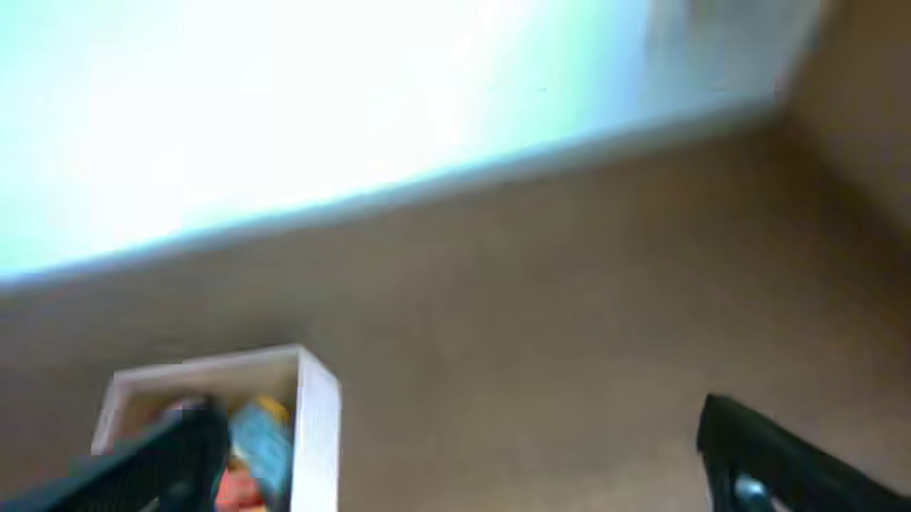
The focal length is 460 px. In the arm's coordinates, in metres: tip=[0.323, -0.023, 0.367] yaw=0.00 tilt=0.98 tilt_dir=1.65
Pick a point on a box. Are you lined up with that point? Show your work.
Box: at (279, 371)
Where the gripper would land if lowered straight down: (501, 510)
Gap right in the image ≈ -0.191 m
Gap up in the image ≈ 0.105 m
Image right, in the arm's axes = (cos(yaw), sin(yaw)) = (cos(0.00), sin(0.00)) = (1.000, 0.000)
Image up, in the arm's axes = (-sin(yaw), cos(yaw)) = (0.000, 1.000)
Move = gap right × image right + gap up × image up = -0.191 × (1.000, 0.000) + 0.105 × (0.000, 1.000) = (-0.191, 0.105) m
Goal = tip + move = (0.323, -0.023) + (-0.191, 0.105) = (0.132, 0.082) m
Distance to move = √((-0.191)² + 0.105²) = 0.218 m
Lined up (within 0.02 m)? 0.218 ≥ 0.02, so no
